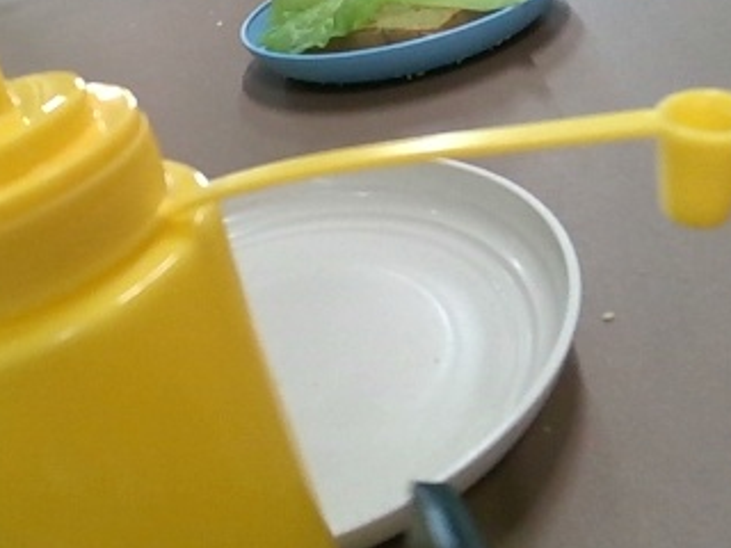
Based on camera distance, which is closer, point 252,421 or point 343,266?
point 252,421

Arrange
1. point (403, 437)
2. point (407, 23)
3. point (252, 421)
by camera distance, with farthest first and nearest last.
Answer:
point (407, 23)
point (403, 437)
point (252, 421)

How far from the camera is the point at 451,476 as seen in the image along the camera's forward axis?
205 mm

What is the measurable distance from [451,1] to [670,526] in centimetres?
33.9

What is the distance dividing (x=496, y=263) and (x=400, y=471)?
9.0 centimetres

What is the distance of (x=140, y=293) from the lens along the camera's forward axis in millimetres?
87

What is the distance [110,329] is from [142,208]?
0.042 ft

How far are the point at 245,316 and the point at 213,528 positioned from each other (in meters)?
0.025

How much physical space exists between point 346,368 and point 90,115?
0.199 m

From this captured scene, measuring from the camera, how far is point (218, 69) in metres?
0.560

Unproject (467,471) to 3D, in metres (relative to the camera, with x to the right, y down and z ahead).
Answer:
(0.022, 0.044, 0.208)

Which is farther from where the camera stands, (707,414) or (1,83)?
(707,414)

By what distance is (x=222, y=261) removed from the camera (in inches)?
3.91

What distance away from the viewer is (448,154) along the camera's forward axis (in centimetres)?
12.8

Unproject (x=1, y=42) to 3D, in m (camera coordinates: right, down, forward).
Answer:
(-0.338, -0.215, 0.772)

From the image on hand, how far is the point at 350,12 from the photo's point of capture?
0.490m

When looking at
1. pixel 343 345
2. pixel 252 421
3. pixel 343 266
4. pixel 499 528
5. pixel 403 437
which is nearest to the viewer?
pixel 252 421

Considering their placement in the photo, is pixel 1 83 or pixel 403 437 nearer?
pixel 1 83

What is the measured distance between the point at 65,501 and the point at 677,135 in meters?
0.074

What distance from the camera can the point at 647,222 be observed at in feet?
1.049

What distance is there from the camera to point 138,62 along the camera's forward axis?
0.616 meters

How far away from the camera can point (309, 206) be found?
0.352 meters

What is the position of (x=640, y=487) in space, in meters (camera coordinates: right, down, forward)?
(0.065, 0.051, 0.228)
